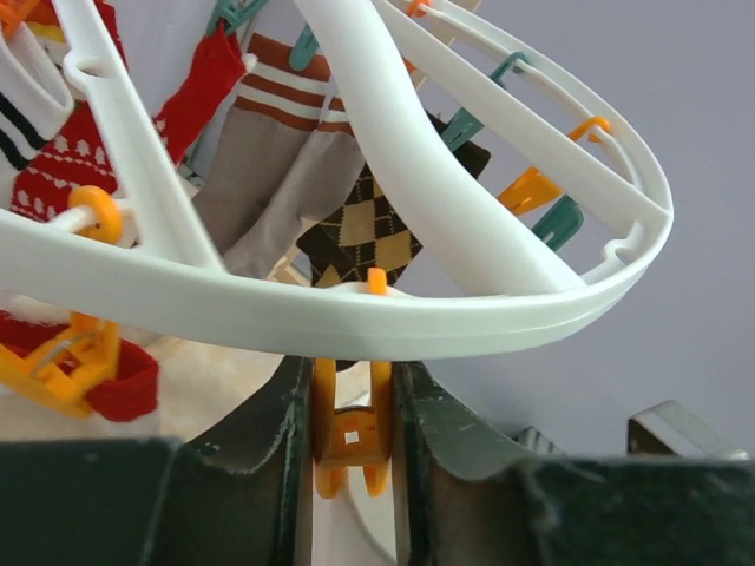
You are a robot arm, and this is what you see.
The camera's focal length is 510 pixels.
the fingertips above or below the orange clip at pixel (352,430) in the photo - above
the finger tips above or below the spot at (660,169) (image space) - below
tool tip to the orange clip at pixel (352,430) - 3.2 centimeters
